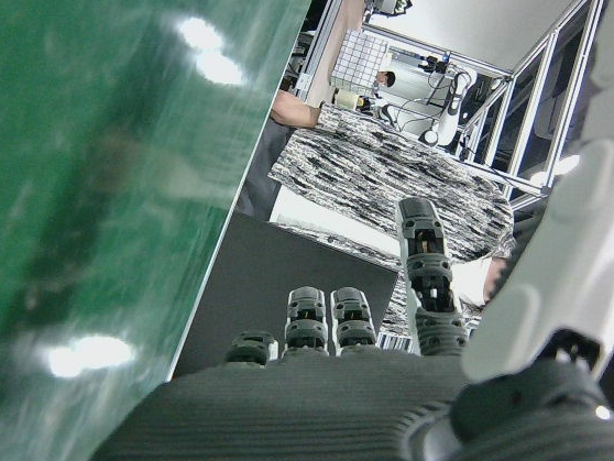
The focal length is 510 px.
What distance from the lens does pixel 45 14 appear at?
6.1cm

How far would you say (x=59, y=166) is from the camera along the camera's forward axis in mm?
78

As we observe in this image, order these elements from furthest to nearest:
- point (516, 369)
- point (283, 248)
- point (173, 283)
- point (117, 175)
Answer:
point (283, 248)
point (173, 283)
point (117, 175)
point (516, 369)

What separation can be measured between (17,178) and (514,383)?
0.071 m

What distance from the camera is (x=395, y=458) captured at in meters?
0.067

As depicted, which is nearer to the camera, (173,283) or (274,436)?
(274,436)

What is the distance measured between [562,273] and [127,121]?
78 mm

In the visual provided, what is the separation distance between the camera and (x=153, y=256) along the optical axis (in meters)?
0.152

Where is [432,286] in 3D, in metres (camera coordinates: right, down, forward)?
(0.047, 0.021, 0.188)

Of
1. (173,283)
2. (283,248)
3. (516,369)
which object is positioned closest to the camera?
(516,369)

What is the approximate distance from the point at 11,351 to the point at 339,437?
56mm

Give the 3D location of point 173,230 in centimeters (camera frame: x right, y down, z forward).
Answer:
(-4.3, 0.0, 16.7)

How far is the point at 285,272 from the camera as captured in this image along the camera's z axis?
21.52 inches

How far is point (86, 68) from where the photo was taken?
74 millimetres

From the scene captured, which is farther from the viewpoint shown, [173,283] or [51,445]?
[173,283]

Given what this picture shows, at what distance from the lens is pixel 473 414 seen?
7.0 centimetres

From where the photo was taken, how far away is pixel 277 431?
7.3 centimetres

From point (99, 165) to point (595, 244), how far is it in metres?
0.080

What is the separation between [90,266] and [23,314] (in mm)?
22

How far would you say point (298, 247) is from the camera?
548 mm

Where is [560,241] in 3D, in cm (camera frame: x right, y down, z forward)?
(3.5, 0.2, 7.0)

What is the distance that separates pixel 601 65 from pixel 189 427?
8.3 centimetres

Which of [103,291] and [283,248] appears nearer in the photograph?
[103,291]
